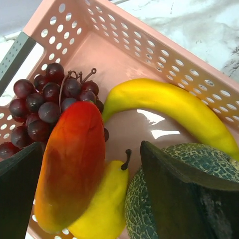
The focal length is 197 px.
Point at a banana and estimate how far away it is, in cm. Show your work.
Location: (172, 106)
Edges: (108, 95), (227, 129)
Apparent span = √((227 − 108)² + (129 − 95)²) = 124 px
Real span ≈ 12.7 cm
Distance from the camera = focal length × real span / apparent span = 197 × 12.7 / 124 = 20.2 cm
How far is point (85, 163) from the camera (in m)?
0.147
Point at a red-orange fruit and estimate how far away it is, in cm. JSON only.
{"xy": [70, 169], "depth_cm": 14.0}
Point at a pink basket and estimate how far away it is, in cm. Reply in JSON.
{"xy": [137, 44], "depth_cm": 19.0}
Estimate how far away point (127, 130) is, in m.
0.242
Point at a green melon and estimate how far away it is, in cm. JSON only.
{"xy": [139, 214], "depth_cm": 14.9}
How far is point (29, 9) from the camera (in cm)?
25.8
